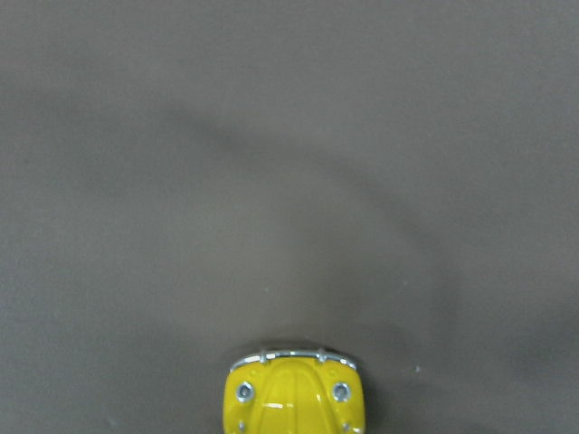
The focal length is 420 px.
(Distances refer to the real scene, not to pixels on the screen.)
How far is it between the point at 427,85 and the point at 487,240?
0.06 meters

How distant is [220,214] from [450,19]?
9.1 centimetres

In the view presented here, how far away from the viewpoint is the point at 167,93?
0.13 meters

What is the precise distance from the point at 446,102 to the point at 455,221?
40 mm

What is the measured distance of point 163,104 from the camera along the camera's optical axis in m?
0.13

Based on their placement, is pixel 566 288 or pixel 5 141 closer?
pixel 5 141

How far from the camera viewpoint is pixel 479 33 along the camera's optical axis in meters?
0.12

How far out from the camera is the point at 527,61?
0.403ft

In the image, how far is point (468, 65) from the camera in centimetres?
12.3

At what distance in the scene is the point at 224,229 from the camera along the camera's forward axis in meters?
0.14

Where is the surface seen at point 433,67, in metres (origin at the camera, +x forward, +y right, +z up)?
(0.123, 0.042, 0.045)

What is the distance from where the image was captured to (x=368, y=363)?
163 millimetres

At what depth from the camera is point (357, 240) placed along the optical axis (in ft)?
0.47

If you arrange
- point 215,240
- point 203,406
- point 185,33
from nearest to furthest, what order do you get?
point 185,33 < point 215,240 < point 203,406

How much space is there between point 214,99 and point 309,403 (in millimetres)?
104

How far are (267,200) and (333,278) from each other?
3.7 centimetres

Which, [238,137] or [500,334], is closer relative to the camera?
[238,137]

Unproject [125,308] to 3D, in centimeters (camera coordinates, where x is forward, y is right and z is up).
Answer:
(15.4, -6.0, -3.3)

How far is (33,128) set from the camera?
5.08 inches

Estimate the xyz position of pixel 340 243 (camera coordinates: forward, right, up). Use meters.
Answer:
(0.144, 0.018, -0.009)

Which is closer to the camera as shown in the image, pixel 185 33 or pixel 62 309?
pixel 185 33

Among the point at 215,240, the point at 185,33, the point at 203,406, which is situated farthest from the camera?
the point at 203,406

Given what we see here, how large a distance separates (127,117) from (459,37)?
101 mm
